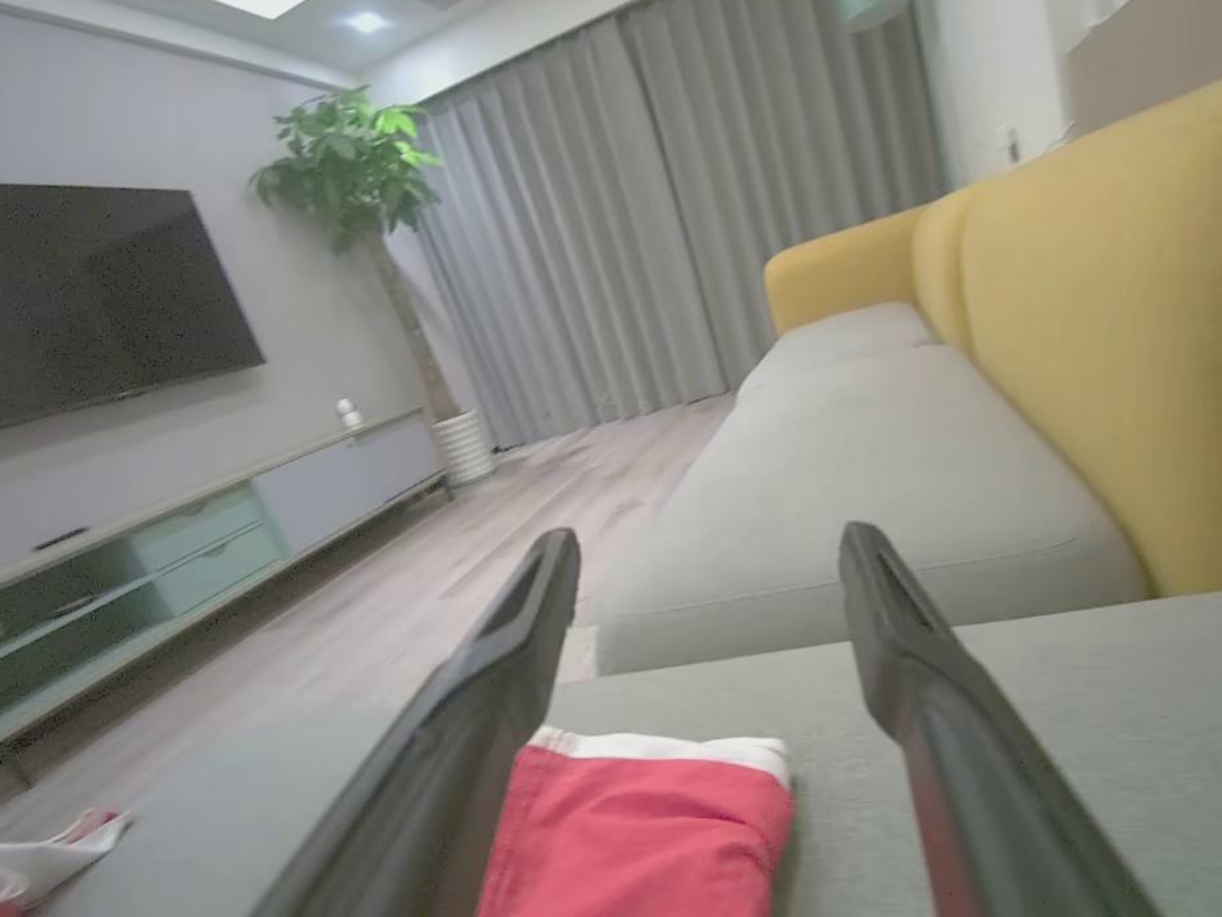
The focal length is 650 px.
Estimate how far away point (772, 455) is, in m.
1.01
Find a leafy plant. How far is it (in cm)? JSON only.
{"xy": [346, 177], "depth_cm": 311.2}
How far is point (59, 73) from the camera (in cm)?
222.0
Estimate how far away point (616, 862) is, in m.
0.28
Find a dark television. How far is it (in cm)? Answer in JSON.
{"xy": [48, 306], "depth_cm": 200.7}
